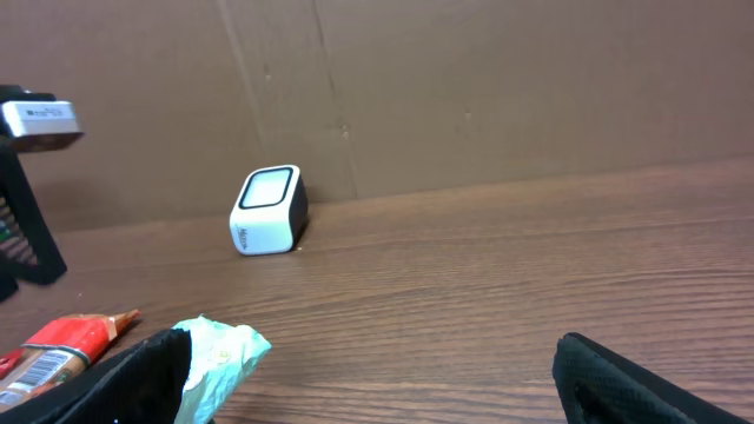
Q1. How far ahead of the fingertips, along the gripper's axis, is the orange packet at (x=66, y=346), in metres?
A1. 0.216 metres

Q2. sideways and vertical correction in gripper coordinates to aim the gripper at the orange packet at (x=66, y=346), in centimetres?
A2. left: 31.1 centimetres, down: 21.2 centimetres

